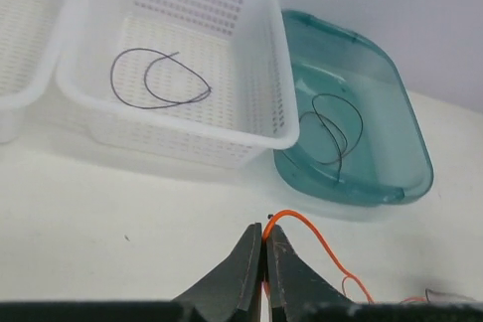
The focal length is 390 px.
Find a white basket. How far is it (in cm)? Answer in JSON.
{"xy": [157, 0], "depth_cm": 61.3}
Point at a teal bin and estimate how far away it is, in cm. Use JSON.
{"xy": [360, 152], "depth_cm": 66.1}
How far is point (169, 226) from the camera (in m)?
0.445
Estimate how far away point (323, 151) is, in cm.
62.4
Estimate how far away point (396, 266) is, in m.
0.550
